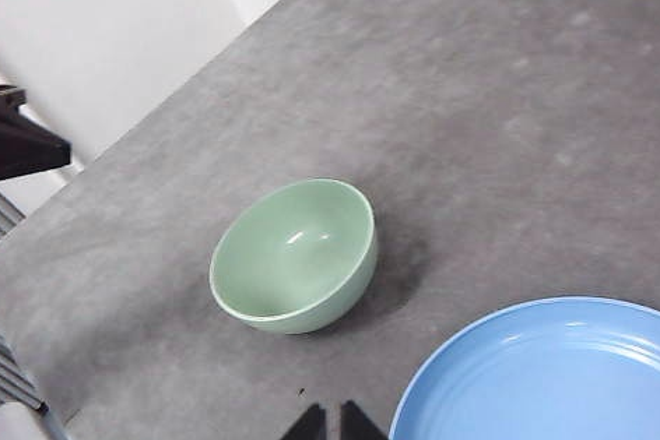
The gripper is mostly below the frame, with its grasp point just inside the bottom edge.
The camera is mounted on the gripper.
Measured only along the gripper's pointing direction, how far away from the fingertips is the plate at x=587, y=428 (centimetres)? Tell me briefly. Looks like 19.5 centimeters.
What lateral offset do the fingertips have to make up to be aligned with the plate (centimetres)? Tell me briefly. For the plate: 14.4 centimeters to the right.
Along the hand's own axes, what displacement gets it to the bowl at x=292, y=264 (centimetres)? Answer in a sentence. It's 3.1 centimeters to the left, 11.4 centimeters down and 39.5 centimeters forward in the gripper's frame.
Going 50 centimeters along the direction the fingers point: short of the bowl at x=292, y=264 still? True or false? false
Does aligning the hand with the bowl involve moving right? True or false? false
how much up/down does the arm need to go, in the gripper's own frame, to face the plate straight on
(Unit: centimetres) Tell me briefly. 13.8 centimeters down.
